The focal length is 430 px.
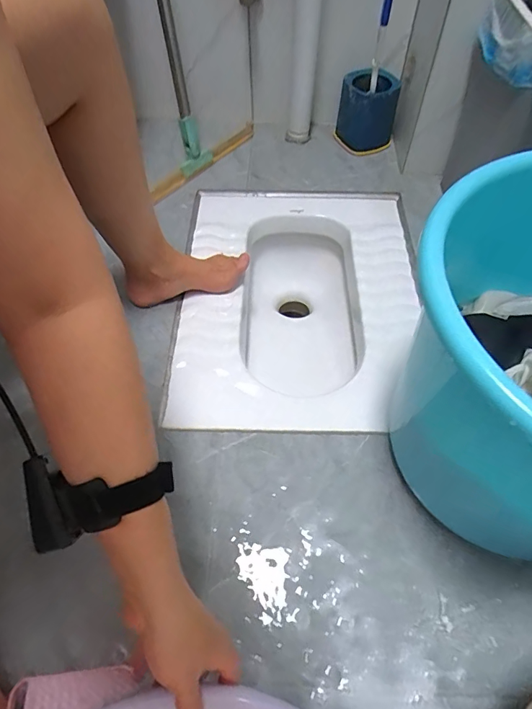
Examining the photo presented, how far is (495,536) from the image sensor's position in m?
0.435

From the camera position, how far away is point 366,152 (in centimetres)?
96.0

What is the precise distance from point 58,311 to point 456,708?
0.522m

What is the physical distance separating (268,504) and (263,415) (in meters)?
0.133

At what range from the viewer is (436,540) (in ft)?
1.668

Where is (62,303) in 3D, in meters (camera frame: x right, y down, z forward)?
(-0.127, -0.032, 0.265)

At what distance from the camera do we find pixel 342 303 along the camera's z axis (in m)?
0.878

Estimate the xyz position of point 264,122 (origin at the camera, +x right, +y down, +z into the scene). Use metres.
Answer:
(-0.004, -0.556, 1.021)

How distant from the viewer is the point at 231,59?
0.916 metres

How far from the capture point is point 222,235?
873 mm

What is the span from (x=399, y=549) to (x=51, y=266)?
0.470 m

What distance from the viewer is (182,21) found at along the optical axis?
874 millimetres

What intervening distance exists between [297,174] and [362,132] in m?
0.176

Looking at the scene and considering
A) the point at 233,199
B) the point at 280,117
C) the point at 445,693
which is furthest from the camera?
the point at 280,117

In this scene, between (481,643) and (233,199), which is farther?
(233,199)

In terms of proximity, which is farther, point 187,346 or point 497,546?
point 187,346

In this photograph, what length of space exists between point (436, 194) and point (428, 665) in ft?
2.687

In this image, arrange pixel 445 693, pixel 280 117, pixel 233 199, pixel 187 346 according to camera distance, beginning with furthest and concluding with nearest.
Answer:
pixel 280 117
pixel 233 199
pixel 187 346
pixel 445 693

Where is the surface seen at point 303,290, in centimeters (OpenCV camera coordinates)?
(8.4, -14.4, 95.2)

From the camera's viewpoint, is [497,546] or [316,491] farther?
[316,491]

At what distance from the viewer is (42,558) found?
518mm

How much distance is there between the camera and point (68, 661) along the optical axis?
18.12 inches

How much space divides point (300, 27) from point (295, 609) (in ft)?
3.322
